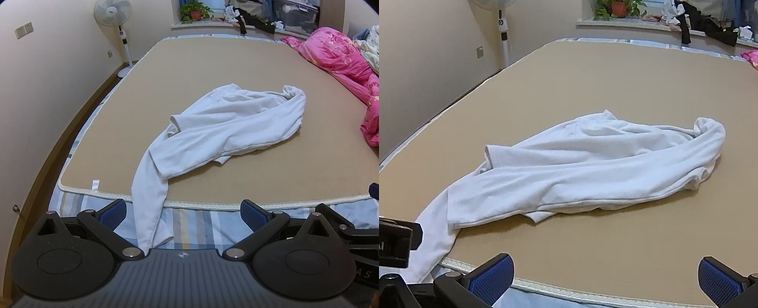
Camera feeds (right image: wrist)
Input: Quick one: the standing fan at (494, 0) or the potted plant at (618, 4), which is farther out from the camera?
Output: the potted plant
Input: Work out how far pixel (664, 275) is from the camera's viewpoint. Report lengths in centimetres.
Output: 34.3 centimetres
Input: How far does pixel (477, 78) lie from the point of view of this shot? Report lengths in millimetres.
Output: 2383 millimetres
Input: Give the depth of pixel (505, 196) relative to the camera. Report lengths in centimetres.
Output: 47.5 centimetres
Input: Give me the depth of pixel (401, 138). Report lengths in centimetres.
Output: 174.2 centimetres
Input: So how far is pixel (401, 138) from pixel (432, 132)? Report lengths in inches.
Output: 51.1 inches
